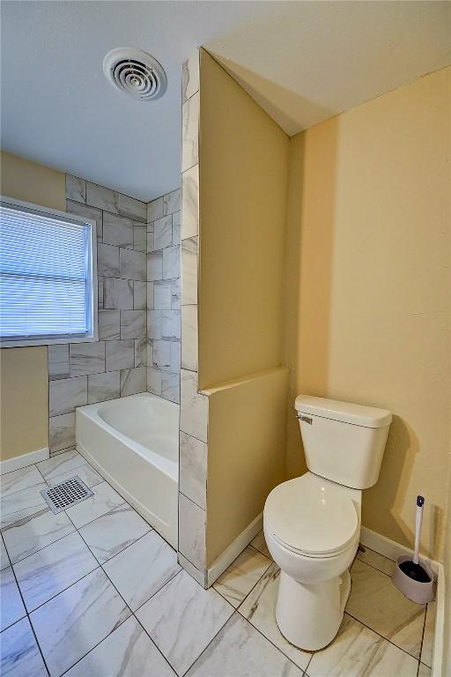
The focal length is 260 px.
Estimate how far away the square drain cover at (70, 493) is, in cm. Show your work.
Edges: (46, 503), (86, 485)
Real size: about 30.9 cm
Size in pixels = sqrt((86 - 46)^2 + (503 - 485)^2) = 44 px
Distance = focal length * real size / size in pixels = 260 * 30.9 / 44 = 182.6 cm
